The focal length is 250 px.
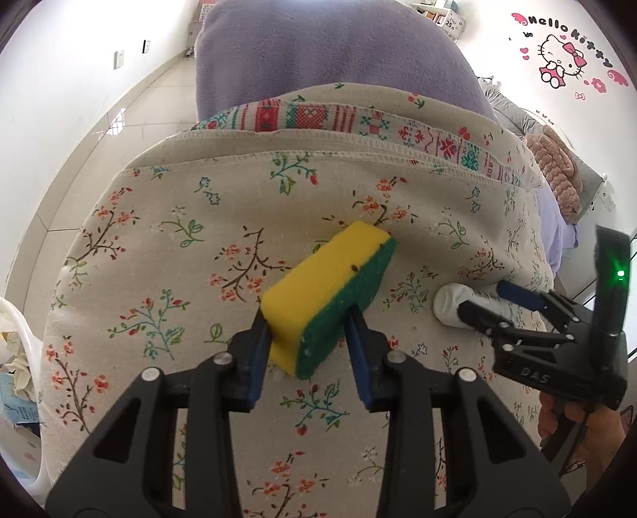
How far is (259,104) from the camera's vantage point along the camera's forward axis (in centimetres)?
13.1

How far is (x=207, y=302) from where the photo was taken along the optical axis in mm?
144

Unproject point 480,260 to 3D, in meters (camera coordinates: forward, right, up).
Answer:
(0.172, 0.147, -0.008)

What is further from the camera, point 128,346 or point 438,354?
point 438,354

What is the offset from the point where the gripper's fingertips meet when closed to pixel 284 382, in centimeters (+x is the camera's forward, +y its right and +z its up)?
(0.0, -1.4, -4.4)

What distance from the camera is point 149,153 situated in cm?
14.7

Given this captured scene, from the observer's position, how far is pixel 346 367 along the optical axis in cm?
14.8

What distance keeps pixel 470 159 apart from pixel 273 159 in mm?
145

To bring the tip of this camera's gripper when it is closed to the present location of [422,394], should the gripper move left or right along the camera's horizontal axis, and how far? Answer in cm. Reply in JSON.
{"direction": "right", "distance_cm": 3.4}

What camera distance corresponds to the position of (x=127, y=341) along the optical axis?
11.0cm

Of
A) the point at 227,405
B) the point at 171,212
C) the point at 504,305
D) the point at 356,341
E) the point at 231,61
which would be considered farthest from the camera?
the point at 504,305

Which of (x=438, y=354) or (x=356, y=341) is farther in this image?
(x=438, y=354)

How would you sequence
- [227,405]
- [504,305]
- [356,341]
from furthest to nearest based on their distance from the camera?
1. [504,305]
2. [356,341]
3. [227,405]

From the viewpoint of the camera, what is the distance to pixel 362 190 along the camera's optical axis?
0.479ft

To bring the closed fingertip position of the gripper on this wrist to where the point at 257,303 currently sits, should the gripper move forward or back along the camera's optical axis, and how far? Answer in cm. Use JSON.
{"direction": "forward", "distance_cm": 2.6}

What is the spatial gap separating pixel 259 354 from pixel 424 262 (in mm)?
153

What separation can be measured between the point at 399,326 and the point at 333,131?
5.95 inches

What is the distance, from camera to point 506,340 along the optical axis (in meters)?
0.111

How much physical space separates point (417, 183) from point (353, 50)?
100 mm

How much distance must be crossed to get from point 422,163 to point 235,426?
19.6 cm

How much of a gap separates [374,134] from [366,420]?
18.4 centimetres

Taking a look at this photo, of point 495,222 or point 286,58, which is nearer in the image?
point 286,58

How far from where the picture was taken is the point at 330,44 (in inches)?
4.53

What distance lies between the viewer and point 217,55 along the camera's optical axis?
117 mm

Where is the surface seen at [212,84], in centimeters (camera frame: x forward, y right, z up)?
(13.3, -6.7, 11.7)

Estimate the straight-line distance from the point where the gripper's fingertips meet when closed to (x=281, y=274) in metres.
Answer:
0.049

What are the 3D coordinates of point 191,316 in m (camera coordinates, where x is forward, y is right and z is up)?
(0.136, -0.072, -0.040)
